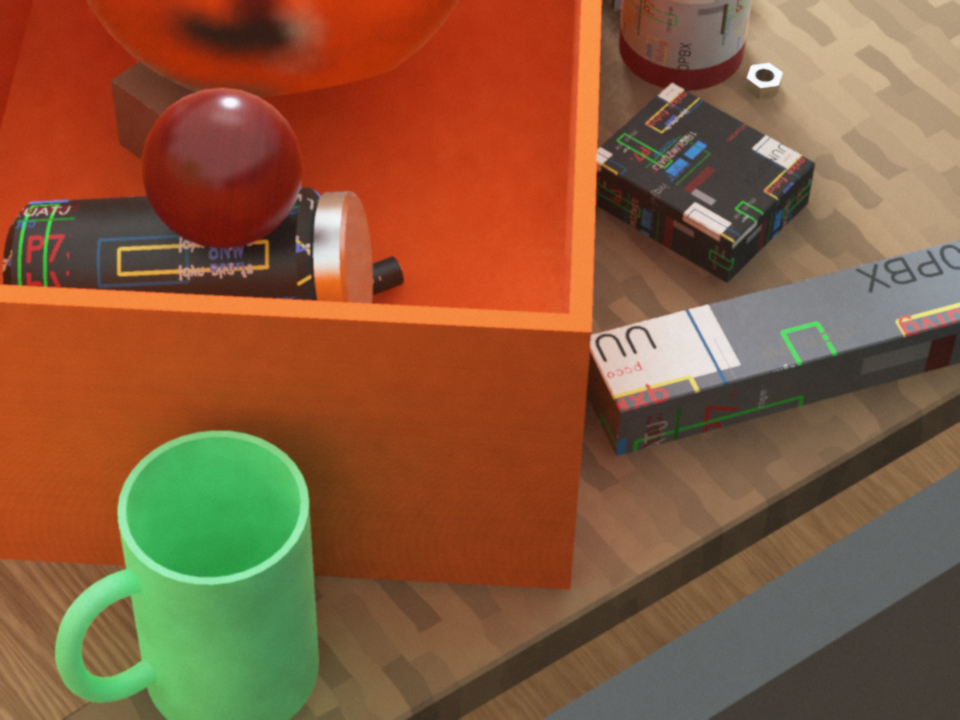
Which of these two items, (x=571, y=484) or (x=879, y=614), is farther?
(x=571, y=484)

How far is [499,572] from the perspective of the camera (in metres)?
1.014

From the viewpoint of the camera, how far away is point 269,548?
38.55 inches

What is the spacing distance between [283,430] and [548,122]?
0.312 meters

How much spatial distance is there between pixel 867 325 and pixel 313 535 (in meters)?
0.272

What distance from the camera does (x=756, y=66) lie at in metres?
1.220

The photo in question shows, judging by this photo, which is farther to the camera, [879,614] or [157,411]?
[157,411]

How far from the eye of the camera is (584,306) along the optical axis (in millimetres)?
898

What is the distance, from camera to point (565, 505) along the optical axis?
97.5 cm

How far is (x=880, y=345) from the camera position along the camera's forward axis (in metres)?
1.073

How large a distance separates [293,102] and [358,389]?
31.7cm

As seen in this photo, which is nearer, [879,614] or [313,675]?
[879,614]

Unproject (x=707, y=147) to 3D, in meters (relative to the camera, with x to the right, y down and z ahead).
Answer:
(0.110, -0.103, 1.152)

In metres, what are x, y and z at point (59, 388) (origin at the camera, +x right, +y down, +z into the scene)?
(-0.164, 0.011, 0.933)

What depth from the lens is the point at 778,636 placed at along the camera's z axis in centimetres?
52.4

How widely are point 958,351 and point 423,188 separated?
269 mm

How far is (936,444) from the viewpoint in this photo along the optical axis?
213.2cm
